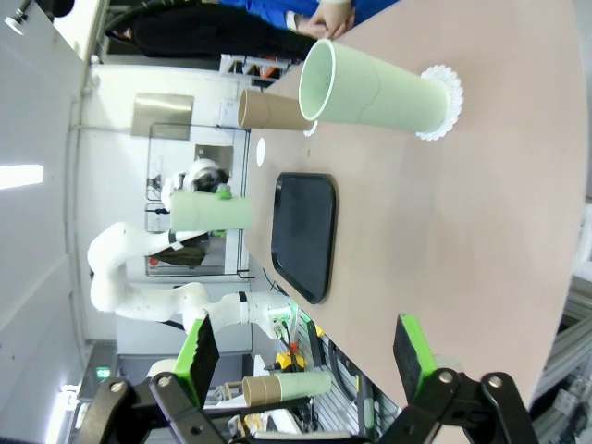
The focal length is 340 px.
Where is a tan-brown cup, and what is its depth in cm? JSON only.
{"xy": [268, 109], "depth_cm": 65.2}
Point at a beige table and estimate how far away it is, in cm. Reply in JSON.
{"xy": [462, 240], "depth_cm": 33.8}
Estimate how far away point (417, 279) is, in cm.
40.7
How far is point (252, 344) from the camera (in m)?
4.918
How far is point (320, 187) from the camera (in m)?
0.669
